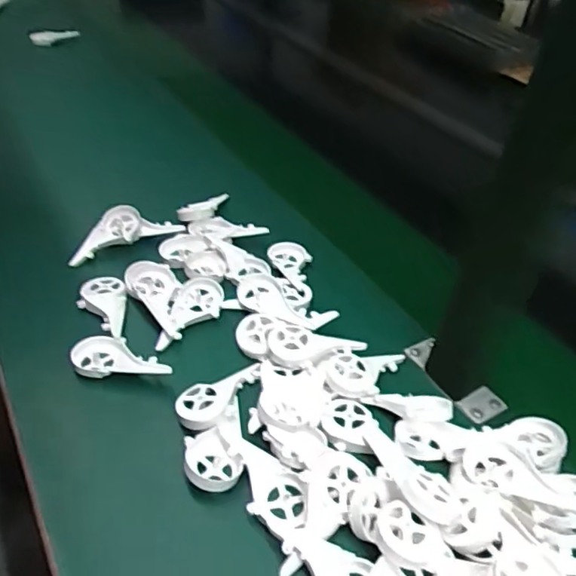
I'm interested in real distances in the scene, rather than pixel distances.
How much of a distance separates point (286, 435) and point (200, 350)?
0.472 feet

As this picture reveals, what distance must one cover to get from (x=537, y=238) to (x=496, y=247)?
111 mm

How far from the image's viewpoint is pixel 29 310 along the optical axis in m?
0.733

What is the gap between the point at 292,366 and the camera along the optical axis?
494mm

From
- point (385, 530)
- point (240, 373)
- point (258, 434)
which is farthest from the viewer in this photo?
point (240, 373)

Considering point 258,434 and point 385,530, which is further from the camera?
point 258,434

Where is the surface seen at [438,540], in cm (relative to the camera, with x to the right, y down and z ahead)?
(10.4, 17.5, 38.3)

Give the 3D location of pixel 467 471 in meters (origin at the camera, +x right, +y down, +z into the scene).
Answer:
(0.141, 0.144, 0.436)

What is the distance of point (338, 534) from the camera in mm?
389

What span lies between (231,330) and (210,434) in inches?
5.02

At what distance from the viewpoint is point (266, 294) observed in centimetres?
57.8

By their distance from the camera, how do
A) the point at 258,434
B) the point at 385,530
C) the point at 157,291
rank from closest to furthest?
the point at 385,530 → the point at 258,434 → the point at 157,291

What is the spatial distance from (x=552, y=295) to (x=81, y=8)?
1.410 metres

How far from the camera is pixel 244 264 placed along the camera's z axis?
625mm

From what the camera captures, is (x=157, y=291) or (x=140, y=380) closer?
(x=140, y=380)

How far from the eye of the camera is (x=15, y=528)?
1048 mm

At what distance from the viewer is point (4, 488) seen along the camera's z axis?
1036mm

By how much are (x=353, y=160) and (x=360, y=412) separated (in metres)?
1.622

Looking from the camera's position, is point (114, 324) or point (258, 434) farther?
point (114, 324)

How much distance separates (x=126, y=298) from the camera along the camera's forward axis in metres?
0.558

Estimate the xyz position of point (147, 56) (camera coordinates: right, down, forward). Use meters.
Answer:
(-0.303, -0.499, 1.192)

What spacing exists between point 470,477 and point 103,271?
15.98 inches

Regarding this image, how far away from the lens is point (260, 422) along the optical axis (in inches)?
17.76
